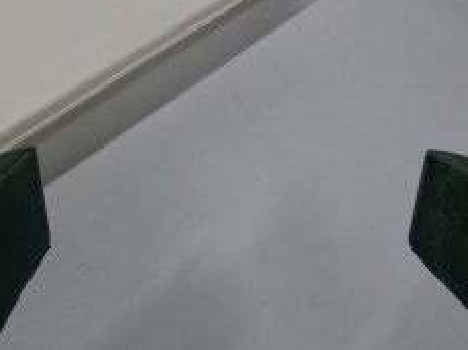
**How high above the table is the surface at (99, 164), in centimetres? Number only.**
0.0

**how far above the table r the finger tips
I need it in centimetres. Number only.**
4.0

